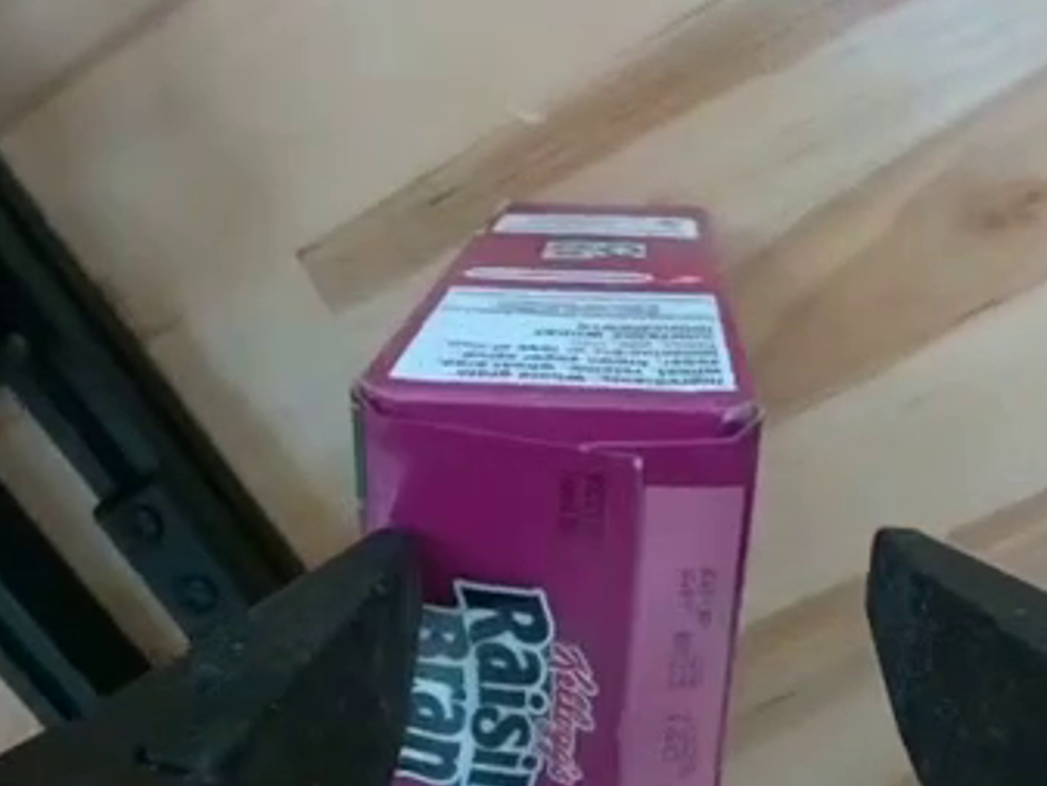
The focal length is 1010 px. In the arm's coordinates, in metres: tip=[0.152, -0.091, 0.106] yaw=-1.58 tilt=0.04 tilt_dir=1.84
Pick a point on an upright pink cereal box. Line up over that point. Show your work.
Upright pink cereal box: pixel (563, 557)
Going straight down, the gripper lands at: (648, 570)
Error right in the picture ~ -0.009 m
Error up in the picture ~ 0.005 m
Picture right, in the arm's axes = (cos(yaw), sin(yaw)) = (cos(-1.58), sin(-1.58)) = (-0.009, -1.000)
Picture up, in the arm's axes = (-sin(yaw), cos(yaw)) = (1.000, -0.009)
Move = error right * picture right + error up * picture up = -0.009 * (-0.009, -1.000) + 0.005 * (1.000, -0.009) = (0.005, 0.009) m
New position = tip + move = (0.152, -0.091) + (0.005, 0.009) = (0.157, -0.082) m
Length of the move = sqrt(0.005**2 + 0.009**2) = 0.010 m
Lined up before moving (within 0.02 m)? 0.010 < 0.02, so yes
